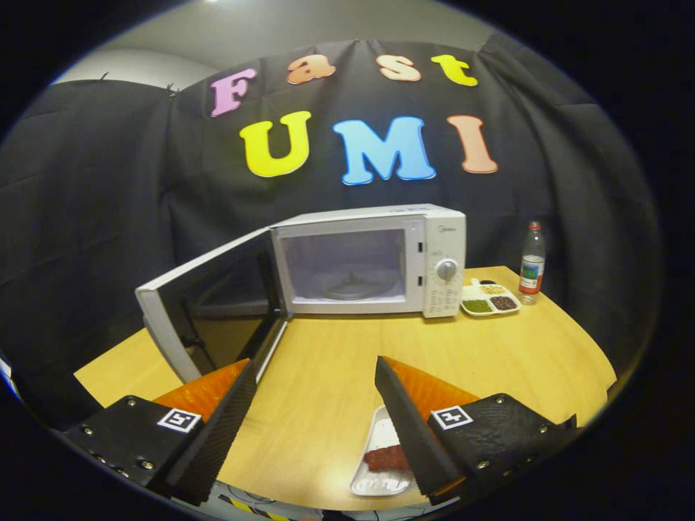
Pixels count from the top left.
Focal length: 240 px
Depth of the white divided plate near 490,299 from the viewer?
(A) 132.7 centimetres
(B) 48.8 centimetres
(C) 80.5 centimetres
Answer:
(B) 48.8 centimetres
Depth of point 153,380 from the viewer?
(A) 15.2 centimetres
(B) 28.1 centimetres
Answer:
(B) 28.1 centimetres
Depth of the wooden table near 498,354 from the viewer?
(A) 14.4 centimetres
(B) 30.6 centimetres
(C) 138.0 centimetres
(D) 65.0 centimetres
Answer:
(B) 30.6 centimetres
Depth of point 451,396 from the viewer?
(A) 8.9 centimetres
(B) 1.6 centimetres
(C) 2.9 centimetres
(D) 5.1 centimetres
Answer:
(A) 8.9 centimetres
